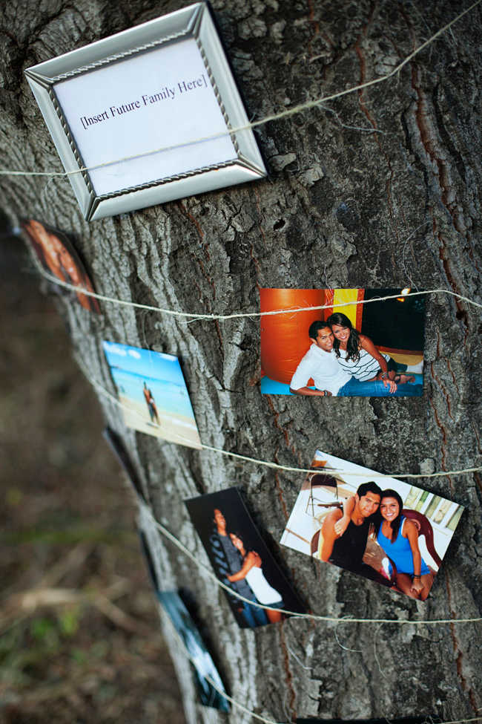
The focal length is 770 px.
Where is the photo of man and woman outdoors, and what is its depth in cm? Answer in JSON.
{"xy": [372, 526], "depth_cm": 72.7}
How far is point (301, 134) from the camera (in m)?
0.649
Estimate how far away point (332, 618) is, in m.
0.783
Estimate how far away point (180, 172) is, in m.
0.659
